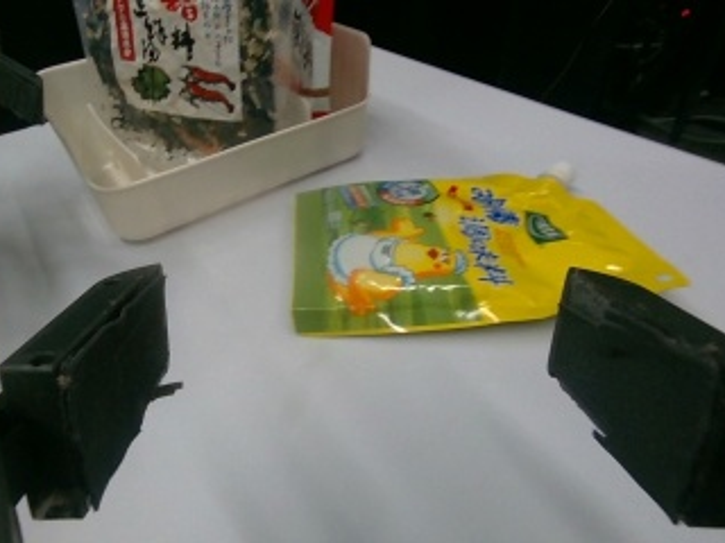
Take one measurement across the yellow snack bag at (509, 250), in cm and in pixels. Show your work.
Actual size ≈ 20.0 cm
Endpoints: (294, 262), (643, 243)
Apparent size = √((643 − 294)² + (262 − 243)²) = 350 px
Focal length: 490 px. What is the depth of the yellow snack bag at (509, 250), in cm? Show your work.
Distance from the camera = focal length × actual size ÷ apparent size = 490 × 20.0 ÷ 350 = 28.0 cm
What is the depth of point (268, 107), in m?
0.350
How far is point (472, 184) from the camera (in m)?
0.349
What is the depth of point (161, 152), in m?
0.392
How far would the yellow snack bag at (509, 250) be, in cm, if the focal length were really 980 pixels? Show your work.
Distance from the camera = focal length × actual size ÷ apparent size = 980 × 20.0 ÷ 350 = 56.0 cm
